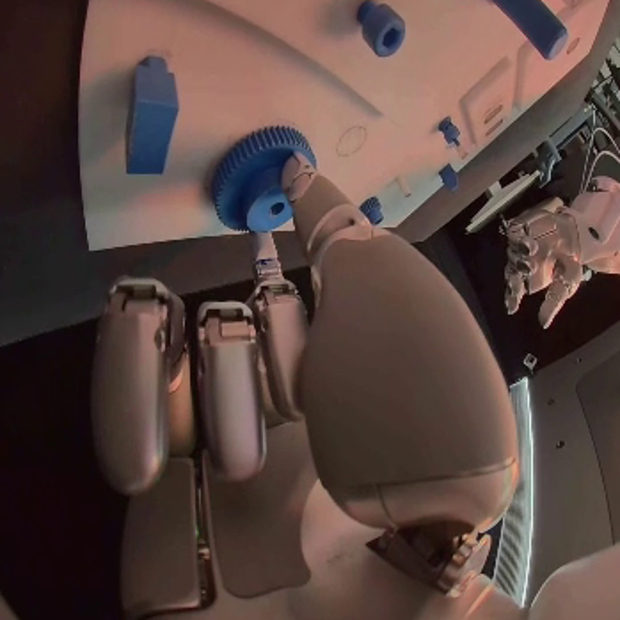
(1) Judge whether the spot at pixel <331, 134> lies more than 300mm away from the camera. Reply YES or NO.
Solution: NO.
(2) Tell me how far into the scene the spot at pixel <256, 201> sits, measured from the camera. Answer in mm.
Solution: The spot at pixel <256, 201> sits 109mm from the camera.
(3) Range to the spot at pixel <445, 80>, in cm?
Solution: The spot at pixel <445, 80> is at a depth of 11.2cm.
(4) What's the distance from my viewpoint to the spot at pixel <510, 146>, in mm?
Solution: Relative to the camera, the spot at pixel <510, 146> sits at a depth of 290mm.
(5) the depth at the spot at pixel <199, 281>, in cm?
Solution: The spot at pixel <199, 281> lies at roughly 20.3cm from the camera.
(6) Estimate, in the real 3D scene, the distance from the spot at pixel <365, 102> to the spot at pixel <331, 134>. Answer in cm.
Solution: The spot at pixel <331, 134> lies at a distance from the spot at pixel <365, 102> of about 2.4cm.
